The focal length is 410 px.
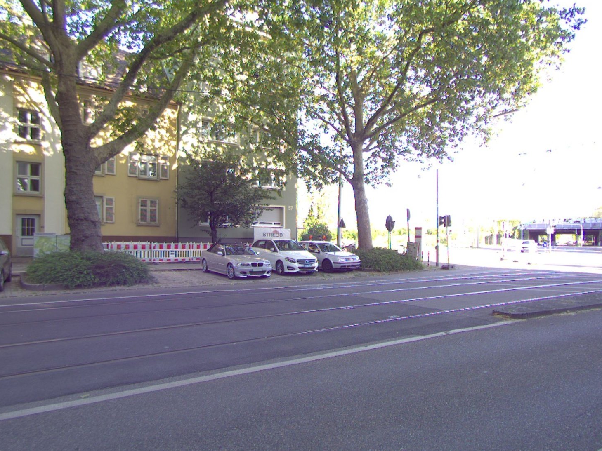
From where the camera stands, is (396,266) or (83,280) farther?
(396,266)

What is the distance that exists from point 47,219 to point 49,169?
285cm

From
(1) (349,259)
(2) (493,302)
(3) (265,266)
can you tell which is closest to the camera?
(2) (493,302)

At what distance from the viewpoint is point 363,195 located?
2313cm

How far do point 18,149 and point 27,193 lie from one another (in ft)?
7.87

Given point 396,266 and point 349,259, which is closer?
point 349,259

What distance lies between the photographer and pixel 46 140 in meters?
23.0

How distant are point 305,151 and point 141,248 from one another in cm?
949

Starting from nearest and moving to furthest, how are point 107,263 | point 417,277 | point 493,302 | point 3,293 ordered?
1. point 493,302
2. point 3,293
3. point 107,263
4. point 417,277

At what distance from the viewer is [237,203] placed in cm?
2511

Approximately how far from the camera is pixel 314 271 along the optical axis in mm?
18495

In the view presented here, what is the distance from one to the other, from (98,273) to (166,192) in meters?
15.3

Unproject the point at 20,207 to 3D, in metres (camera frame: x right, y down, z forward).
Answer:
(-15.85, -0.96, 22.14)

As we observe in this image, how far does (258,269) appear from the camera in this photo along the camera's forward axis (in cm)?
1589

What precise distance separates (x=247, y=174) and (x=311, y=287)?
66.6 feet

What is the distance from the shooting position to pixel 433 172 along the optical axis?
24.9m

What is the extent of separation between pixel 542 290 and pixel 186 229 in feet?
71.4

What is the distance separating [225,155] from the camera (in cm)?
2653

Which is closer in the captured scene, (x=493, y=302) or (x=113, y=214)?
(x=493, y=302)

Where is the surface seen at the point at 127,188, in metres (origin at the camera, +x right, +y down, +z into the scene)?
(-11.24, -2.29, 25.79)

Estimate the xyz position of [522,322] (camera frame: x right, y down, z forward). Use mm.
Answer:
(3849, 1629, 7257)

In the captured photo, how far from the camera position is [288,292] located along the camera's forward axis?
10.5m

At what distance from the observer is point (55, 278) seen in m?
11.9
